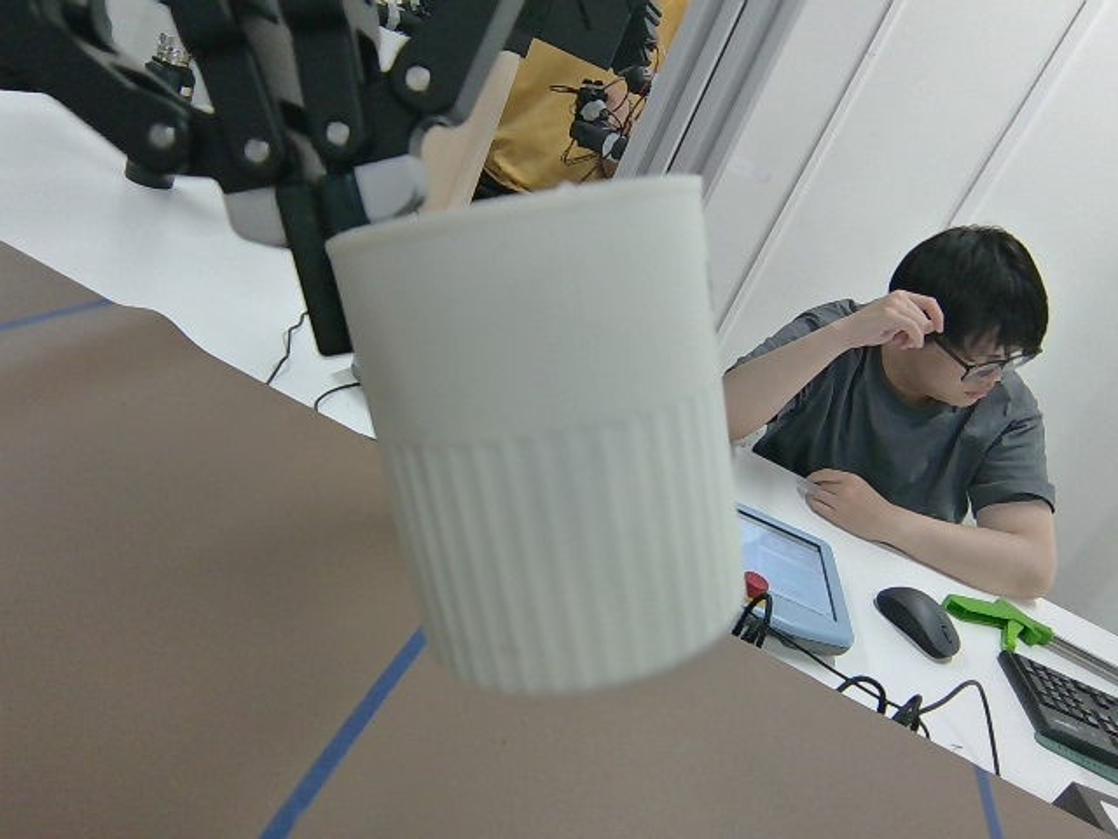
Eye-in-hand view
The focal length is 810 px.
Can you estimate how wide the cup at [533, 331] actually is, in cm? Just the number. 5.9
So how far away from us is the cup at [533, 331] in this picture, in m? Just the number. 0.118
